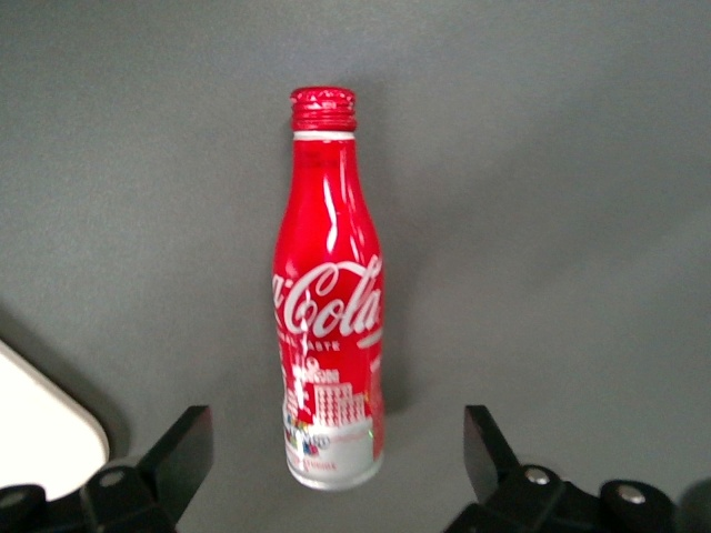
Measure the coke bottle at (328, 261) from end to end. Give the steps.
Physical size ≈ 18.4 cm
Edges: (328, 87), (328, 490)
Size in the image = 490 − 87 = 403 px
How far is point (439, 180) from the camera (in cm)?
21.9
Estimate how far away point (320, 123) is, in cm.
17.1
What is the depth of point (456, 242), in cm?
22.9
